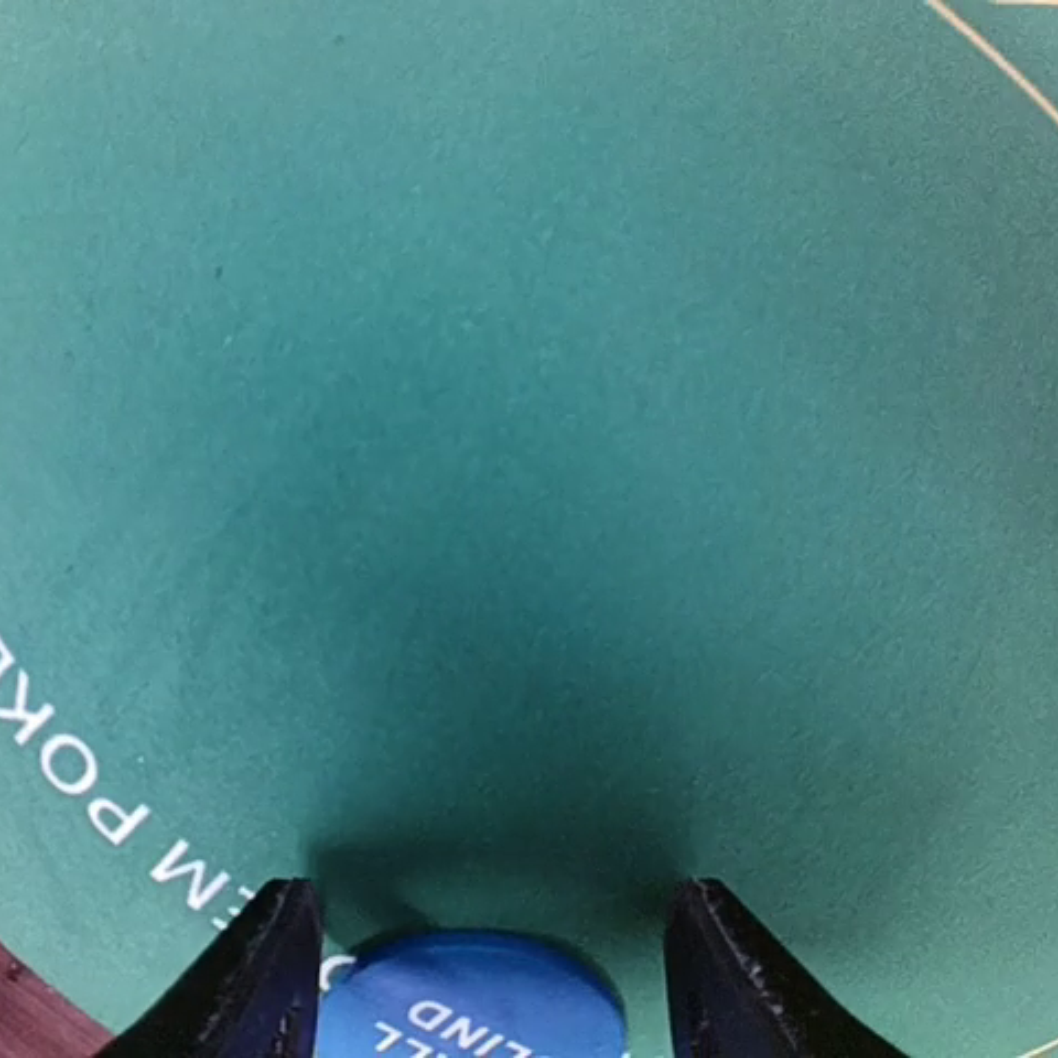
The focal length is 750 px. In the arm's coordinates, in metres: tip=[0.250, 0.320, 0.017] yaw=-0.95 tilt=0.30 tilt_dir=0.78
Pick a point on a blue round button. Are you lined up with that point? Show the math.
Blue round button: pixel (474, 1006)
Where the gripper would land: (493, 909)
Gap right in the picture ≈ -0.003 m
Gap up in the picture ≈ -0.016 m
Picture right, in the arm's axes = (cos(yaw), sin(yaw)) = (cos(-0.95), sin(-0.95)) = (0.582, -0.813)
Picture up, in the arm's axes = (-sin(yaw), cos(yaw)) = (0.813, 0.582)
Move = gap right · picture right + gap up · picture up = -0.003 · (0.582, -0.813) + (-0.016) · (0.813, 0.582) = (-0.015, -0.007) m
New position = tip + move = (0.250, 0.320) + (-0.015, -0.007) = (0.235, 0.313) m
Length of the move = √((-0.015)² + (-0.007)²) = 0.017 m
Lined up (within 0.02 m)? 0.017 < 0.02, so yes
